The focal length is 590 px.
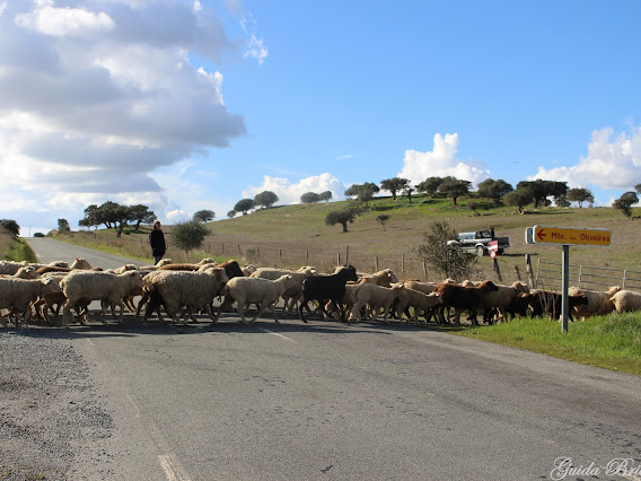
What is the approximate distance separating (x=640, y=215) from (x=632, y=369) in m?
72.1

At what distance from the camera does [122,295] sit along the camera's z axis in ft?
49.3

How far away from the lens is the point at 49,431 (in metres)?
6.18

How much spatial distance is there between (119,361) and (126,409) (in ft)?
9.75

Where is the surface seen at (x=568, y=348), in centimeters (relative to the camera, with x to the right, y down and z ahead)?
(515, 224, 1240)

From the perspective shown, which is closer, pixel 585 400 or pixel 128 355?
pixel 585 400

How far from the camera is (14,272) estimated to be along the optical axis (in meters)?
18.4

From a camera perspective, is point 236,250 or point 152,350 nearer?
point 152,350

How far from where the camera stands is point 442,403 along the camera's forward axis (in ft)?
25.3

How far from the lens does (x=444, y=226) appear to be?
26.8m

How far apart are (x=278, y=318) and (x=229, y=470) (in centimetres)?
1148

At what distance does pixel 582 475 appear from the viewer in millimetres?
5406

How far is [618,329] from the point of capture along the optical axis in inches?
516

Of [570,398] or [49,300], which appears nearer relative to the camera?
[570,398]

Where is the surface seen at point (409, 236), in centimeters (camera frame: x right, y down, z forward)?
(1088, -48, 7282)

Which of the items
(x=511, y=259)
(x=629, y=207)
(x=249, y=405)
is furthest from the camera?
(x=629, y=207)

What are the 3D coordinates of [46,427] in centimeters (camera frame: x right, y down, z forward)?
(-297, 203, 633)

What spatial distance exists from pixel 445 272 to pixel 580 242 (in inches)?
467

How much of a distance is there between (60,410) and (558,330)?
11.1m

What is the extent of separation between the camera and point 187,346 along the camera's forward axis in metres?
11.5

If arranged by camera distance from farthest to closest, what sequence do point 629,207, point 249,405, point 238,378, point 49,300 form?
point 629,207 > point 49,300 > point 238,378 > point 249,405

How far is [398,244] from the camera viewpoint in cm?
6281

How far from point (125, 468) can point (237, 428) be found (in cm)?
142
